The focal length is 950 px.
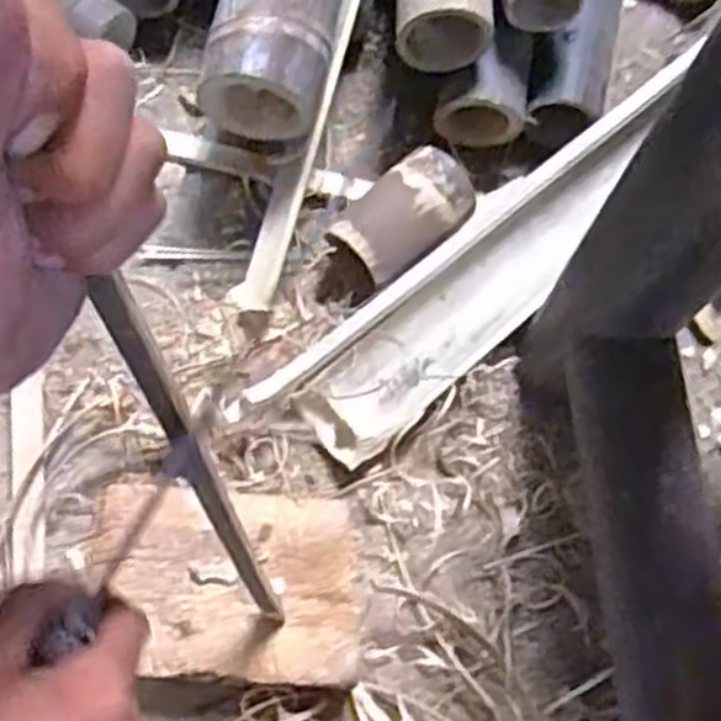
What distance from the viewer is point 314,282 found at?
70.5cm

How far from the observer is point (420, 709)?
0.601 m

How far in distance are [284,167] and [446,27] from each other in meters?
0.148

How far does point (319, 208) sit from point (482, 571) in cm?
28.8

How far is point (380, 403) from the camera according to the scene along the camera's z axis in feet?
2.145

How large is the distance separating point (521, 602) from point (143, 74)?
48.3cm

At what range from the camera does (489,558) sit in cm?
64.2

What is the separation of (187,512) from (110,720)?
0.862 feet

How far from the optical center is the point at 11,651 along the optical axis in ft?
1.131

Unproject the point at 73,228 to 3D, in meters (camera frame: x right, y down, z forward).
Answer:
(-0.077, -0.035, 0.248)

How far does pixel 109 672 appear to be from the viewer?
342 mm

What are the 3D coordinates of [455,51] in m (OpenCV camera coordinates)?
(0.066, -0.221, 0.680)

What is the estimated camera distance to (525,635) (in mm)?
632

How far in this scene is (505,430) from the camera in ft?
2.219

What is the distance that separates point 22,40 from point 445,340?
506mm

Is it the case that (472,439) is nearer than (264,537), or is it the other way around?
(264,537)

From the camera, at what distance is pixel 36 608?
361 millimetres

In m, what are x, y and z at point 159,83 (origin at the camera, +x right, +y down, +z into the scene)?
(-0.161, -0.222, 0.745)

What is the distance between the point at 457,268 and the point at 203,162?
21.1 cm
